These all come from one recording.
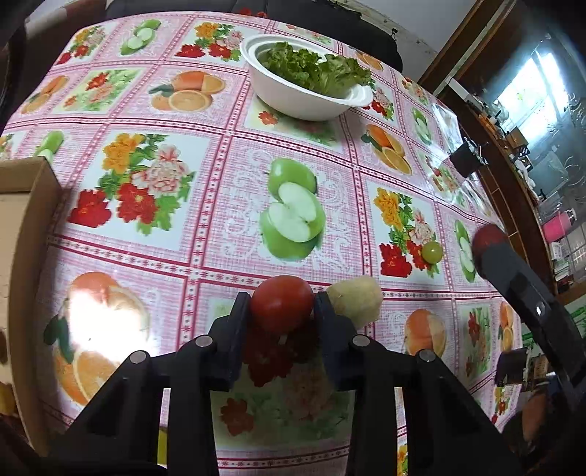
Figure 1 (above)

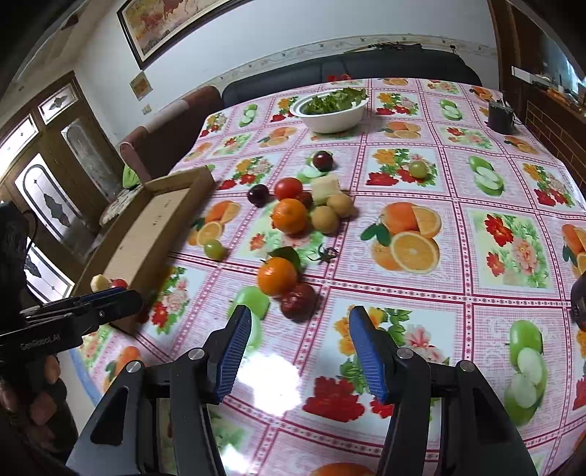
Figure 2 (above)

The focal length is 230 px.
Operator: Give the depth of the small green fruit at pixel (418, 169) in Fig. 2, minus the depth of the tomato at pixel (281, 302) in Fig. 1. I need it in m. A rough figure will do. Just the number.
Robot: 0.12
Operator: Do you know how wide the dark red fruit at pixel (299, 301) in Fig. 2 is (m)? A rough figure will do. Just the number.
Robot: 0.03
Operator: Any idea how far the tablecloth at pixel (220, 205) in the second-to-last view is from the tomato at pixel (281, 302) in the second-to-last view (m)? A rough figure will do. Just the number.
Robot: 0.08
